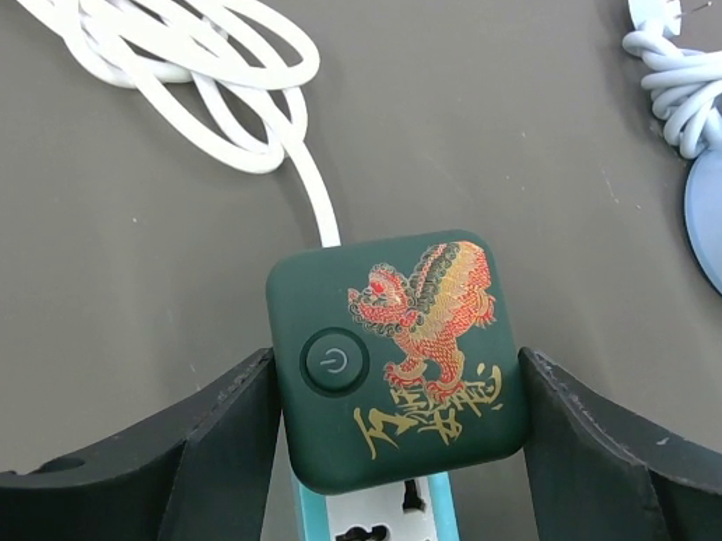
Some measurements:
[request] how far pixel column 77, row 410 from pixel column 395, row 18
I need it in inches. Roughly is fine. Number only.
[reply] 9
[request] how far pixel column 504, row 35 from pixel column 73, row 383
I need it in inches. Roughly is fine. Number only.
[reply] 10
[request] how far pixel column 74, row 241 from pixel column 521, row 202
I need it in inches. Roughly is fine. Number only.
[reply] 7
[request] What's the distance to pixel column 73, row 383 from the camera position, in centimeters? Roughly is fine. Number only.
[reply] 19
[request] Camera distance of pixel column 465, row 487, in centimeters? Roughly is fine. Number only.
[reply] 21
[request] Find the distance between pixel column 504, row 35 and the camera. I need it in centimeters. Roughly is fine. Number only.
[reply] 28
